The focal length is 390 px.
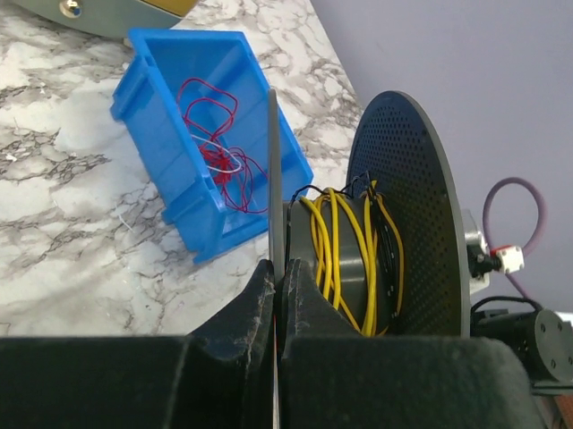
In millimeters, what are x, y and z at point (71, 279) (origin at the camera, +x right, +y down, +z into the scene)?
(-210, 64, 385)

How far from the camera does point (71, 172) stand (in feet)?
1.372

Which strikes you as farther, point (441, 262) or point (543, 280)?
point (543, 280)

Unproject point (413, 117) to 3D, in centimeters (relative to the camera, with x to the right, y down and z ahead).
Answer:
(5.5, -4.2, 16.7)

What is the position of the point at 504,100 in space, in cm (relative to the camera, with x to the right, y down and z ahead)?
(39.8, -20.8, 68.5)

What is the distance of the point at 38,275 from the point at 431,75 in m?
0.729

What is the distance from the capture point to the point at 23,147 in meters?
0.398

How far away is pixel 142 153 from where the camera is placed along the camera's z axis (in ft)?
1.528

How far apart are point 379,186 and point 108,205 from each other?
0.336 meters

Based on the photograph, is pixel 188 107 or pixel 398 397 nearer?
pixel 398 397

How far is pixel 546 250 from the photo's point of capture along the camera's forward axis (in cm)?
71.3

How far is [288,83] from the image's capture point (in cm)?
69.9

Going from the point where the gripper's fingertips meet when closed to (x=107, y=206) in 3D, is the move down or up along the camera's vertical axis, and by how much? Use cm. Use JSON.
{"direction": "up", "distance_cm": 2.9}

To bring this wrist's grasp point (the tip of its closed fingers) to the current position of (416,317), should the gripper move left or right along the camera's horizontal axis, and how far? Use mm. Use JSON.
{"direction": "right", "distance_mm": 54}

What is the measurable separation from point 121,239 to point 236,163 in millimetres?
187

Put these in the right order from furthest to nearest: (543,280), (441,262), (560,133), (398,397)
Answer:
(543,280) → (560,133) → (441,262) → (398,397)

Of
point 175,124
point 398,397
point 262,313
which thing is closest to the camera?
point 398,397

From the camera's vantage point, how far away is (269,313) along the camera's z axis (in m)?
0.093

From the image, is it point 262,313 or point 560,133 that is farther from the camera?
point 560,133

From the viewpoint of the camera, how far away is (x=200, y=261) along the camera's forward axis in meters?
0.436

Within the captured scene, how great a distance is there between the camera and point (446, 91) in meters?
0.748

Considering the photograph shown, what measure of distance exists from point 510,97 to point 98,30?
25.96 inches

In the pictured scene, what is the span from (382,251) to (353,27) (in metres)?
0.790

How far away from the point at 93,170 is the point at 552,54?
0.712 meters

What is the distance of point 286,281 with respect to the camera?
0.117 m

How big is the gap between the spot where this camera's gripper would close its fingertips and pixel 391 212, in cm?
6.5

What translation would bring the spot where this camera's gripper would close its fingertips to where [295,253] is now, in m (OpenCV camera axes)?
(0.004, -0.003, 0.022)
